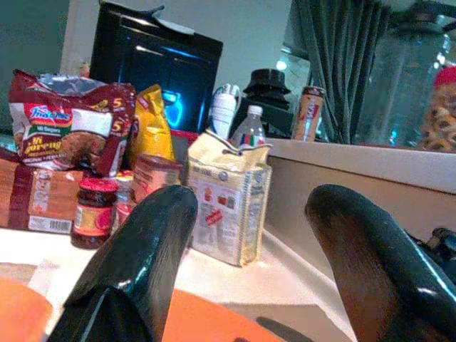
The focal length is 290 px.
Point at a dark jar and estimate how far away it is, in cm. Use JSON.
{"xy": [90, 229], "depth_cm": 44.3}
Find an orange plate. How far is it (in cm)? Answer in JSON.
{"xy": [30, 310], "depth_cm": 21.2}
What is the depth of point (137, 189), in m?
0.462
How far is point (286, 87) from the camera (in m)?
1.017
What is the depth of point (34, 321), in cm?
20.0
